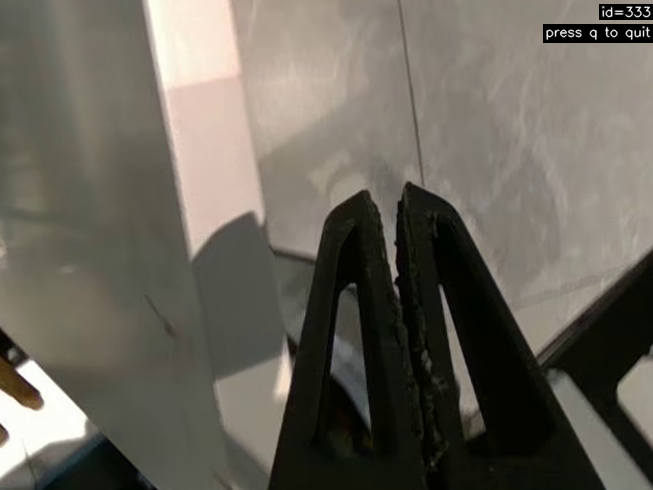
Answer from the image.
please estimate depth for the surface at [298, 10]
1.008 metres.
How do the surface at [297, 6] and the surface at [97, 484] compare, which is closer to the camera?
The surface at [97, 484].
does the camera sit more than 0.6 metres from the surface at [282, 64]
Yes.
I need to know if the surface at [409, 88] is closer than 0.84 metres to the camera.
No.
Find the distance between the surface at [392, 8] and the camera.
1.102 metres.
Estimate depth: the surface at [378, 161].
1.114 metres.
